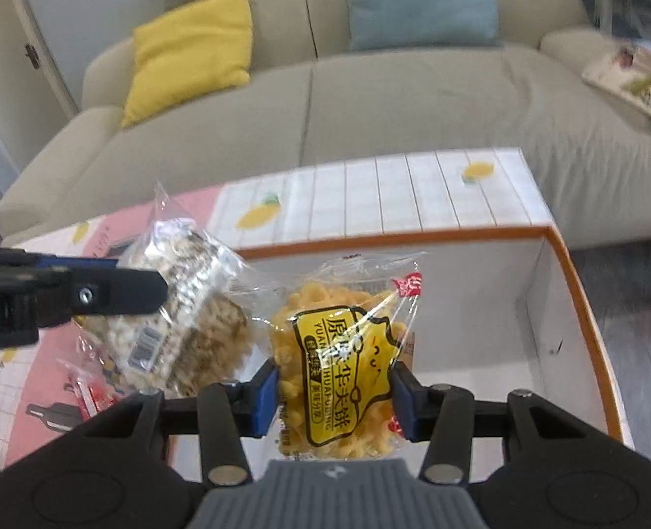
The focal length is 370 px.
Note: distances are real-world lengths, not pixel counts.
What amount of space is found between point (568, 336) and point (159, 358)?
0.280 meters

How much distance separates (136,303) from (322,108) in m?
0.698

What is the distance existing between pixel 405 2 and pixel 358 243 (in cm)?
91.9

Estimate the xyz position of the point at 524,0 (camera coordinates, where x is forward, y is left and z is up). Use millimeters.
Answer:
(840, -633, 874)

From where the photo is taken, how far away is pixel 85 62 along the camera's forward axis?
1227 millimetres

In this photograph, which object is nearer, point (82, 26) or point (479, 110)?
point (479, 110)

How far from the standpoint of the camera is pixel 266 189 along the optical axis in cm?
57.9

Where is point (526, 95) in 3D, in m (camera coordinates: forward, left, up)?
(0.612, -0.403, 0.350)

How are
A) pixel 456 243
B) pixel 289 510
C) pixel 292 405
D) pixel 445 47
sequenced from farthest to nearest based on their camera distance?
1. pixel 445 47
2. pixel 456 243
3. pixel 292 405
4. pixel 289 510

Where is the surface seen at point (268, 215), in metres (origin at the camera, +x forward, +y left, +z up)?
(0.534, 0.083, 0.071)

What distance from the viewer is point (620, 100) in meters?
0.588

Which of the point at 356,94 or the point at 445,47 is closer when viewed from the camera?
the point at 356,94

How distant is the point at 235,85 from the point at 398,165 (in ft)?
2.017

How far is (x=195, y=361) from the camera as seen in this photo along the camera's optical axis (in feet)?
0.512

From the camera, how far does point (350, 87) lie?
78.0 cm

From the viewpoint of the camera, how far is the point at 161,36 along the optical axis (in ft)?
3.065

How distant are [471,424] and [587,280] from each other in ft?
3.042

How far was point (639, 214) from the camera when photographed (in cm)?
57.4

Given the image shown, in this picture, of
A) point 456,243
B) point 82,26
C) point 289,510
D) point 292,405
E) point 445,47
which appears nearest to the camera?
point 289,510

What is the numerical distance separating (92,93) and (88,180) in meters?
0.635

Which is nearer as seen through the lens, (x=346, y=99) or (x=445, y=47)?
(x=346, y=99)

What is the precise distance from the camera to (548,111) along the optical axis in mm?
579

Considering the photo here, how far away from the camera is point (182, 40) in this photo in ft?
3.010
